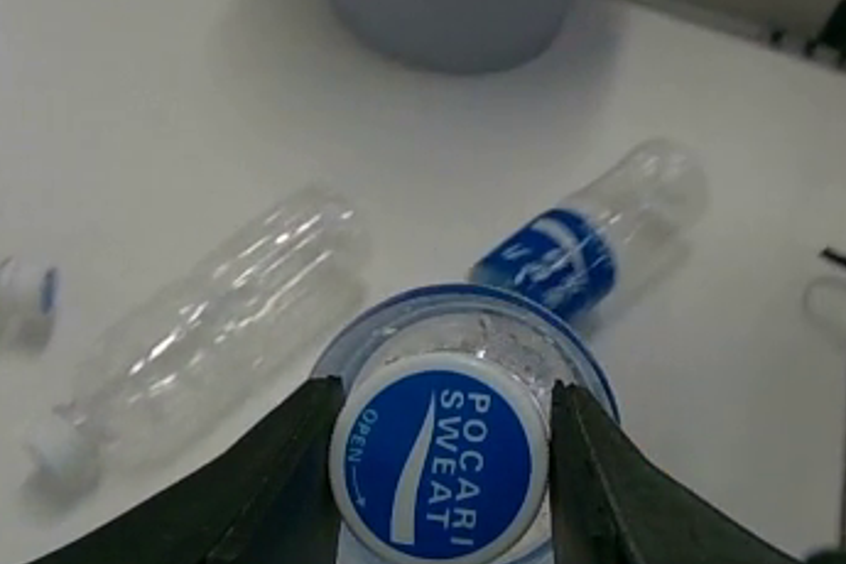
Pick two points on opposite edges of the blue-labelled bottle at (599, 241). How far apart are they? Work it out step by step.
Physical size ≈ 7.8 cm
Edges: (568, 197), (636, 293)
Size in pixels = sqrt((636 - 568)^2 + (293 - 197)^2) = 118 px
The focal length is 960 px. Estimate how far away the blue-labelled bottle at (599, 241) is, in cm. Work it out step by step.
Depth = focal length * physical size / size in pixels = 960 * 7.8 / 118 = 63.5 cm
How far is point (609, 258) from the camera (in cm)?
56.3
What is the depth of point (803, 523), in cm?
54.7
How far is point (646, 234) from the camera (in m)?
0.649
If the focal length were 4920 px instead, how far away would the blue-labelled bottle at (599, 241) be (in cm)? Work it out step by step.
Depth = focal length * physical size / size in pixels = 4920 * 7.8 / 118 = 325.2 cm
